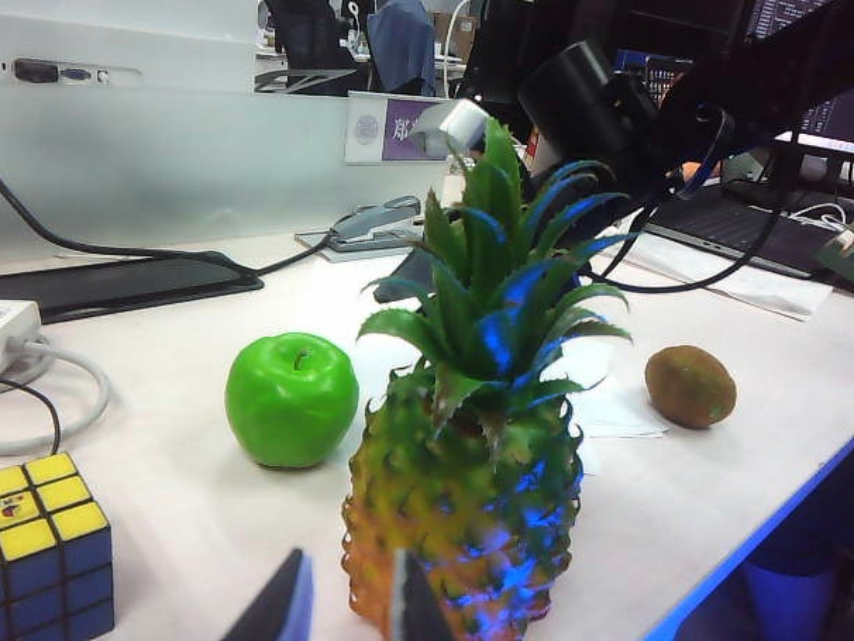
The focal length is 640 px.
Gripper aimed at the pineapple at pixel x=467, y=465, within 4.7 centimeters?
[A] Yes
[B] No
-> B
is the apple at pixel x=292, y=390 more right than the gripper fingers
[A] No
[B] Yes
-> A
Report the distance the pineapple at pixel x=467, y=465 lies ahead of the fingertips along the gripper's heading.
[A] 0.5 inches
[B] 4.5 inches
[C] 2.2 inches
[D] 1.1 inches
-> B
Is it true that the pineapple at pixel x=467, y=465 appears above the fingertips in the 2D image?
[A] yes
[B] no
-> A
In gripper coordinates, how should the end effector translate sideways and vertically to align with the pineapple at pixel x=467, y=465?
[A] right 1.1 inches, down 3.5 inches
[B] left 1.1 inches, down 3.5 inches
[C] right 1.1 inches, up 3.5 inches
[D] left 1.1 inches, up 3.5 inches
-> A
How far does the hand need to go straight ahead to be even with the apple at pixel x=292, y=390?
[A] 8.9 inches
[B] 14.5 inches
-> A
